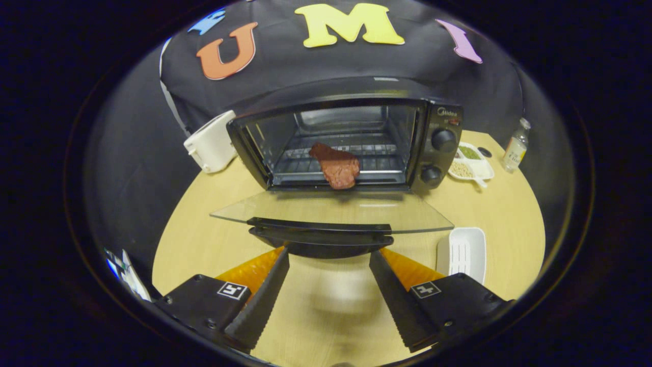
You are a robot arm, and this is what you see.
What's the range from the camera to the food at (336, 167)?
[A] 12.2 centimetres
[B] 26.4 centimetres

[B] 26.4 centimetres

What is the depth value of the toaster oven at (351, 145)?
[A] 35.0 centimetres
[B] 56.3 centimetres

[A] 35.0 centimetres

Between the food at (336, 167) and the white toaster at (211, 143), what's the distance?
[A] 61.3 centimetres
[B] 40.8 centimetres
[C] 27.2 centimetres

[B] 40.8 centimetres

